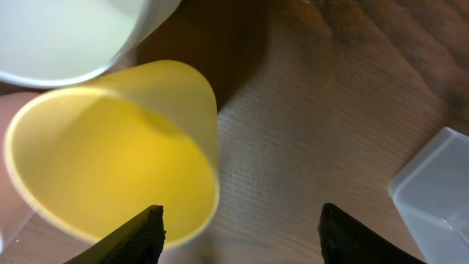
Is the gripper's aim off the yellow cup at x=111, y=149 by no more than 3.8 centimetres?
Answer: nope
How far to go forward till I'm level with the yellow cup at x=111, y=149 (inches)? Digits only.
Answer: 1.7
